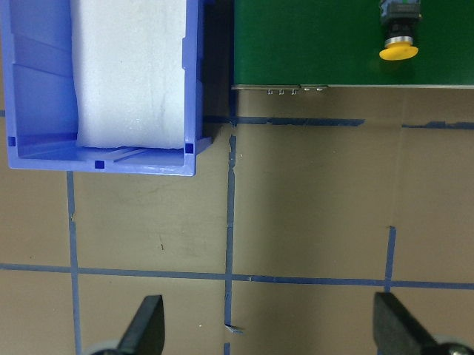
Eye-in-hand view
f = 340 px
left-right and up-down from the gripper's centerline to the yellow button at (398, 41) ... 6.2 inches right and 7.1 inches up
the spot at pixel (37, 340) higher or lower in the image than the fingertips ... lower
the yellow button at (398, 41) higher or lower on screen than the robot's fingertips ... higher
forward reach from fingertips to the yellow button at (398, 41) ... 9.1 inches
